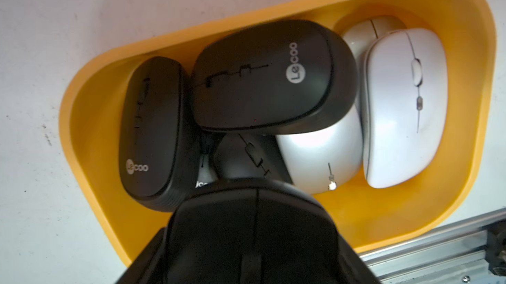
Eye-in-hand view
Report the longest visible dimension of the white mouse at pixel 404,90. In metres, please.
about 0.104 metres
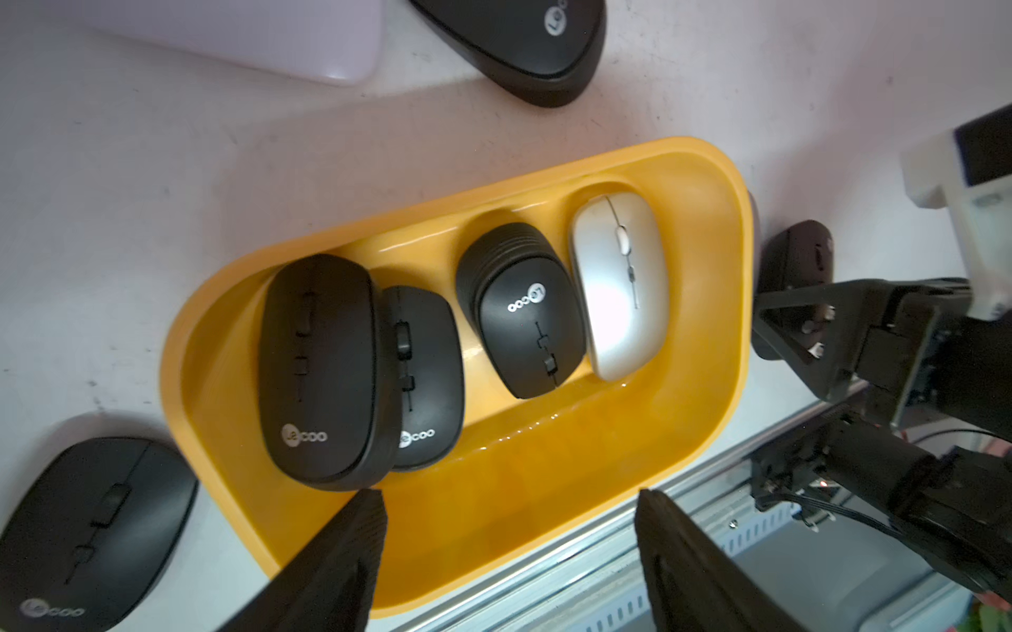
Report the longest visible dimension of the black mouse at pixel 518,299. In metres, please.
about 0.092 metres
